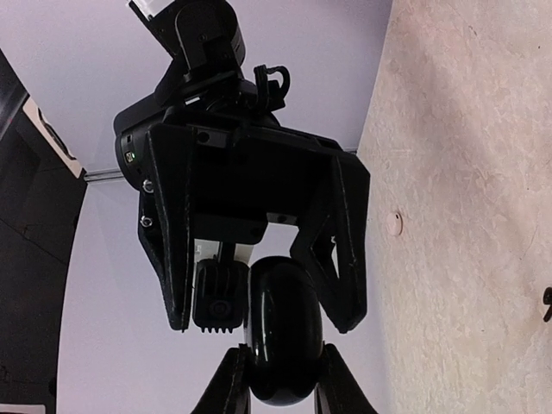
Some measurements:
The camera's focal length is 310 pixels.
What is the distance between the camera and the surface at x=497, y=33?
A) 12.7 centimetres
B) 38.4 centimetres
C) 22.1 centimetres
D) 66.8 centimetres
C)
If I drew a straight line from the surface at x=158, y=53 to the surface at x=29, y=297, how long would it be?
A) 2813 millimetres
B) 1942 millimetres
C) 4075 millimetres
A)
